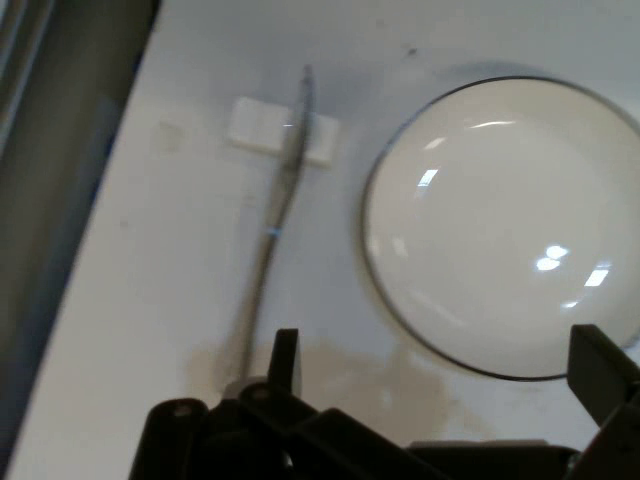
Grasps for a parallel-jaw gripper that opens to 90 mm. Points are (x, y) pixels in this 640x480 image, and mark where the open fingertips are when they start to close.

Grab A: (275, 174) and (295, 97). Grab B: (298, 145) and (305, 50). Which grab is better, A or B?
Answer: A

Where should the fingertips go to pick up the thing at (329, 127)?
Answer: [[274, 173], [295, 97]]

